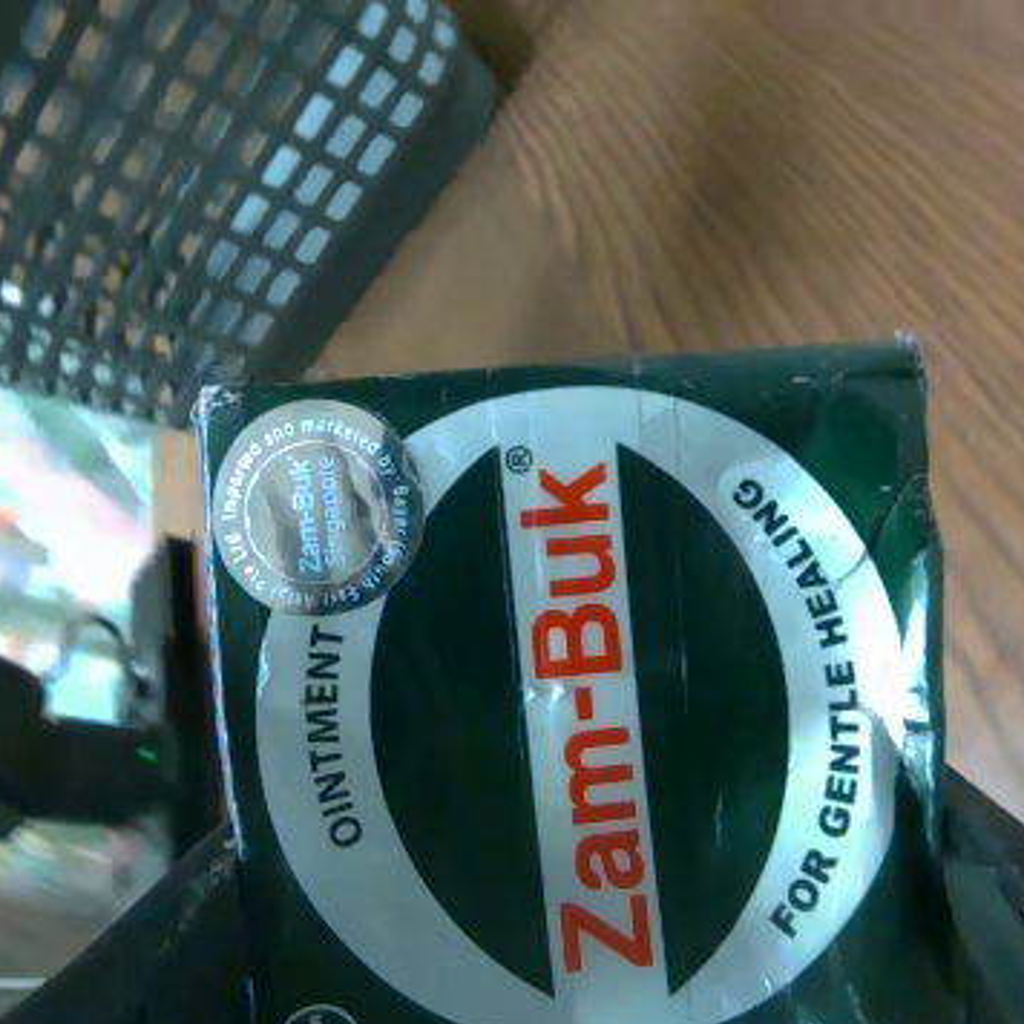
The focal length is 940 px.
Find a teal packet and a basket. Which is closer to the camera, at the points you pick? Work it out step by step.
Teal packet: pixel (576, 573), depth ≈ 7.8 cm
Basket: pixel (142, 188), depth ≈ 53.0 cm
Depths: 7.8 < 53.0
Answer: teal packet
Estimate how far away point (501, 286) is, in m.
0.52
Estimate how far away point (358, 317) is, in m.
0.63
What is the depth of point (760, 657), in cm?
7.7
